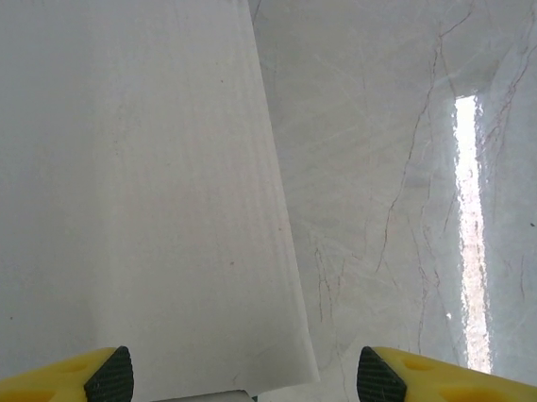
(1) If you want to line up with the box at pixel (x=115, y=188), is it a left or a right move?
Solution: Left, that's it.
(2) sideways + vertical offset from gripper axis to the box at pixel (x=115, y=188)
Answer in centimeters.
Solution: You'd move 4.7cm left and 2.6cm up.
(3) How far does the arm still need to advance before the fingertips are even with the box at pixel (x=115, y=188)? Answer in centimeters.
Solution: Around 6.0cm to go.
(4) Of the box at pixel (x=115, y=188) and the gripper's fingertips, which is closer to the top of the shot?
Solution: The box at pixel (x=115, y=188) is closer to the top edge than the gripper's fingertips.
